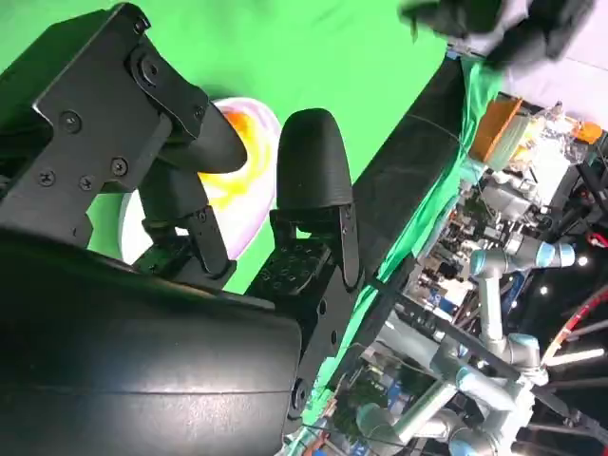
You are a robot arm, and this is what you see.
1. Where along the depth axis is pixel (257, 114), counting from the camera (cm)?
29.9 centimeters
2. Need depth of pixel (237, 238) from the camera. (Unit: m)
0.357 meters
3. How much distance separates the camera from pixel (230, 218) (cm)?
34.8 centimeters
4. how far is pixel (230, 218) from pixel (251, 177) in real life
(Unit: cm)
4.4 centimeters
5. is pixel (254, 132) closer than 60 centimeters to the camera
yes
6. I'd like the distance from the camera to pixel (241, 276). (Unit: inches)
17.5 inches
